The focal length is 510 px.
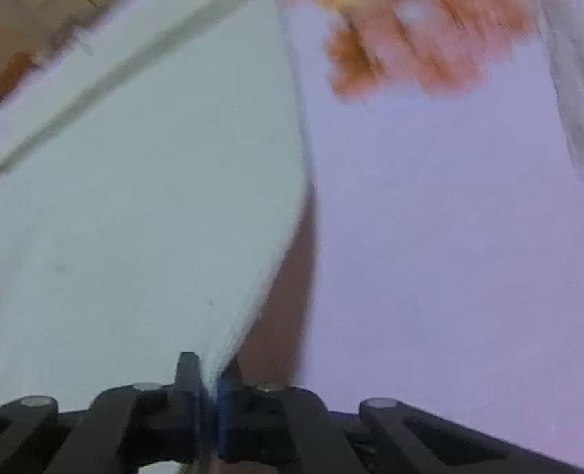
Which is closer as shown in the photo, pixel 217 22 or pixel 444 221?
pixel 444 221

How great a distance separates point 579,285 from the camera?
0.141 meters

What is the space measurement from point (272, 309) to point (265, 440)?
0.304 feet

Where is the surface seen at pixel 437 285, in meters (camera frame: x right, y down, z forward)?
(0.050, 0.016, 0.169)

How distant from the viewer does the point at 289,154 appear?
24.1 centimetres

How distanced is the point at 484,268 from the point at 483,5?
0.154m

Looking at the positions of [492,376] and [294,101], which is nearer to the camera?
[492,376]

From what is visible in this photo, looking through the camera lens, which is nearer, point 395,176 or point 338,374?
point 338,374

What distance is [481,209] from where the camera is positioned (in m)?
0.177

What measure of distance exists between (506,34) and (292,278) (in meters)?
0.156

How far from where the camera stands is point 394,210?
0.198m

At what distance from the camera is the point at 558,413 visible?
0.124m

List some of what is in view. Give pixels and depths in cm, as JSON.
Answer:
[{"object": "bedsheet", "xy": [496, 293], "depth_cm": 15.6}]

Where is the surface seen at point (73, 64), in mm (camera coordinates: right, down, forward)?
(-274, -226, 591)

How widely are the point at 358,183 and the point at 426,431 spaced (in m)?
0.145

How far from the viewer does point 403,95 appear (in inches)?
9.17

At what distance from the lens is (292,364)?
0.179 metres

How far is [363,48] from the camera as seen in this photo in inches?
10.59
